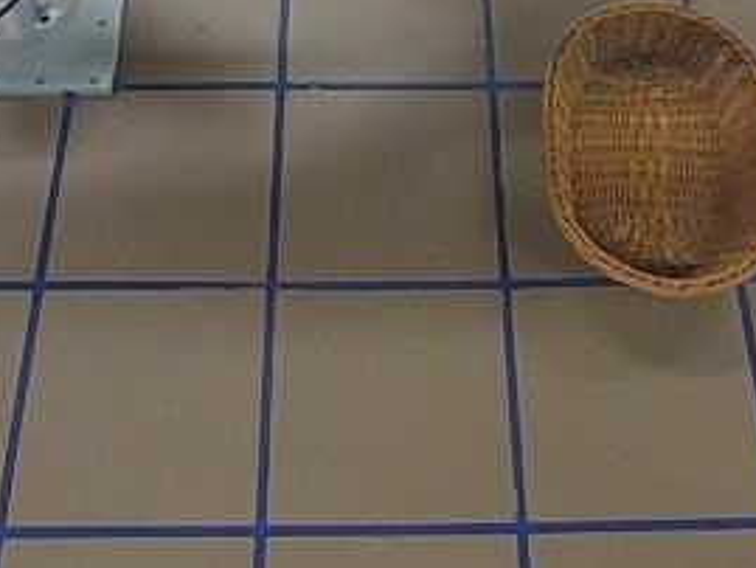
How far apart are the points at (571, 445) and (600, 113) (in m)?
0.360
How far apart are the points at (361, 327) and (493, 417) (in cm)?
15.6
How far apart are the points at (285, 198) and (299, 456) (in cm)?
27.3
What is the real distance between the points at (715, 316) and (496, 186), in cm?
25.7
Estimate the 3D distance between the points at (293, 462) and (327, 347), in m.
0.115
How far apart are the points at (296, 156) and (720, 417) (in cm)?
50.7
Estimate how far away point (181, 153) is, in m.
1.143
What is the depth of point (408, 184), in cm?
111.9
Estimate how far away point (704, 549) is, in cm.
93.4
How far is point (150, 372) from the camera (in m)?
1.021
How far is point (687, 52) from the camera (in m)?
1.164
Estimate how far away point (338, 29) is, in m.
1.218
